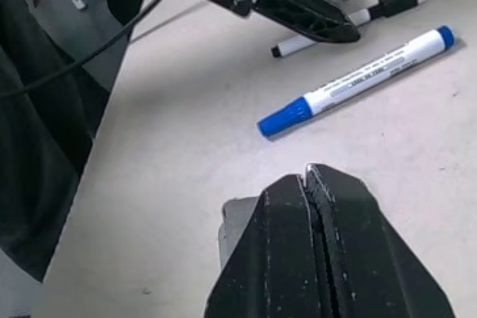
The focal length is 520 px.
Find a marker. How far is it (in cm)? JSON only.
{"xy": [434, 42], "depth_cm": 29.2}
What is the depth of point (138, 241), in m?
0.27
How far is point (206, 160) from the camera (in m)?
0.30
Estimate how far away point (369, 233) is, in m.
0.07
